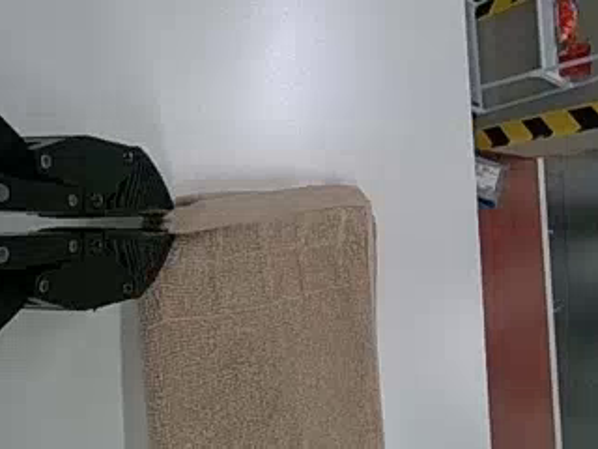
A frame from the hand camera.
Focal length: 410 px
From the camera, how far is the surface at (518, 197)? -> About 2.351 meters.
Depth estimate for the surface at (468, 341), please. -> About 0.366 meters.
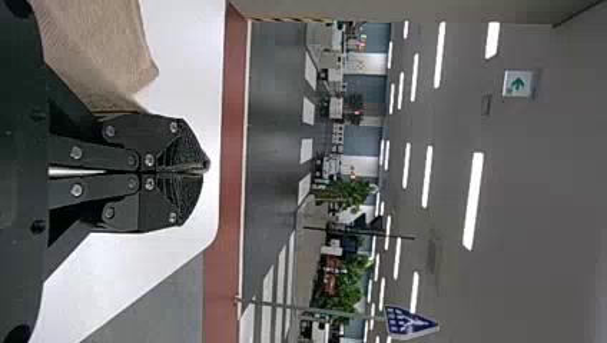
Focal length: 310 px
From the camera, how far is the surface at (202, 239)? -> About 0.585 meters.
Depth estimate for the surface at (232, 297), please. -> About 3.258 meters.
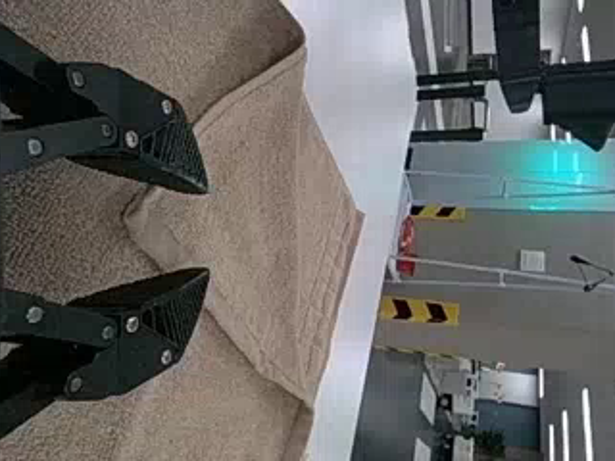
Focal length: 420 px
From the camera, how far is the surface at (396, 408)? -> About 4.707 meters.
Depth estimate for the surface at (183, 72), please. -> About 0.234 meters.
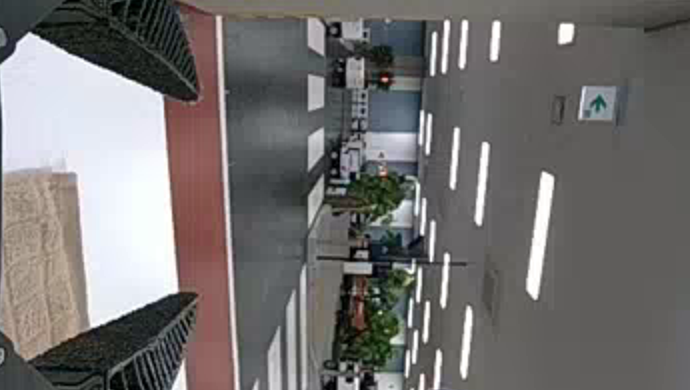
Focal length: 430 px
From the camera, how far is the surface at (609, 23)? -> About 2.429 meters.
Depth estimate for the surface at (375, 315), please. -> About 11.966 meters.
